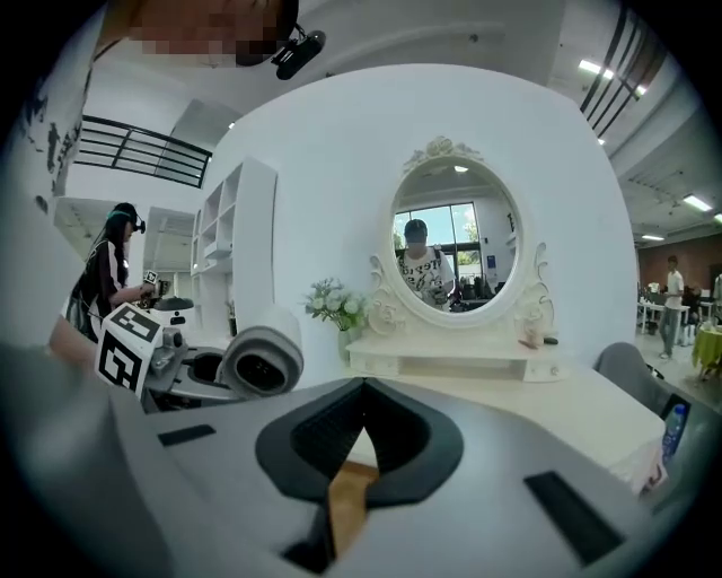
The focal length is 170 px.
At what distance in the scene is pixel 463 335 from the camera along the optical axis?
51.4 centimetres

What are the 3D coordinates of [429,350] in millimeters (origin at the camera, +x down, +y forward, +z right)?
(181, 489, 203)

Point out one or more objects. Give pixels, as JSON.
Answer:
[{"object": "oval mirror", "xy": [456, 243]}]

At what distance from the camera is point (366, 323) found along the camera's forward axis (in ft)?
2.170

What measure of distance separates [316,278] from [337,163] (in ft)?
1.922

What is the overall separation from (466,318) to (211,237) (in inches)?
68.12

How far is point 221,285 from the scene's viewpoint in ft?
3.653

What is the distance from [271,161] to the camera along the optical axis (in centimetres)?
100.1

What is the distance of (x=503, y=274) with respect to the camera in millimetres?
482

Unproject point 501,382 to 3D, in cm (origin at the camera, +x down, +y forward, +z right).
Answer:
(26.3, 38.1, 40.2)

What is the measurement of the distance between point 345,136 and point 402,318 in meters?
0.942

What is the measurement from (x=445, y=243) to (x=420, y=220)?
126 mm

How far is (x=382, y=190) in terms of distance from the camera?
0.626 meters

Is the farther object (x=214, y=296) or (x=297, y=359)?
(x=214, y=296)

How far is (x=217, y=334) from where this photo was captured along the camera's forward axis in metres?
1.070

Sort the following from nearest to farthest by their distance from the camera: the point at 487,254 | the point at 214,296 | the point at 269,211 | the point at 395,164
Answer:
the point at 487,254 → the point at 395,164 → the point at 269,211 → the point at 214,296

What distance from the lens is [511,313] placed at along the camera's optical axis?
1.464 ft
